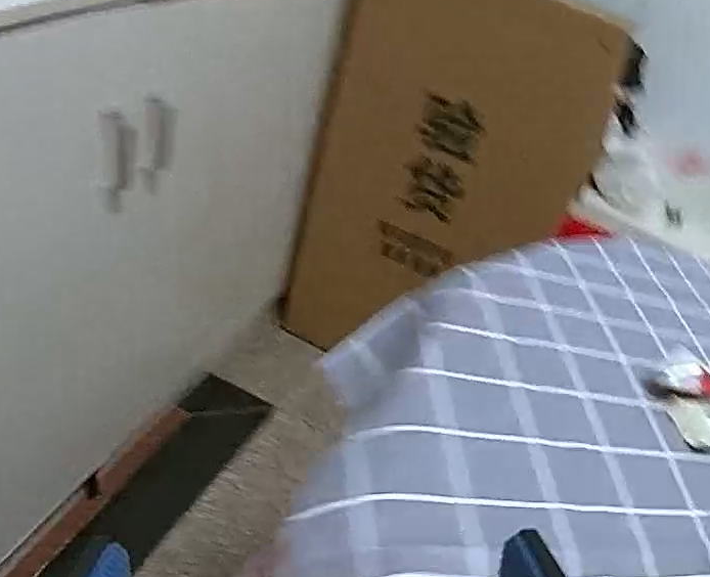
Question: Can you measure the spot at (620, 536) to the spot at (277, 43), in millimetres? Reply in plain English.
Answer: The spot at (620, 536) and the spot at (277, 43) sit about 816 mm from each other.

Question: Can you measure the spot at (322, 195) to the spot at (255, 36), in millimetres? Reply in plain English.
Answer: The spot at (322, 195) and the spot at (255, 36) sit about 427 mm from each other.

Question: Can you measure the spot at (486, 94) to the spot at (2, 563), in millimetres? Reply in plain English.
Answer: The spot at (486, 94) and the spot at (2, 563) sit about 1029 mm from each other.

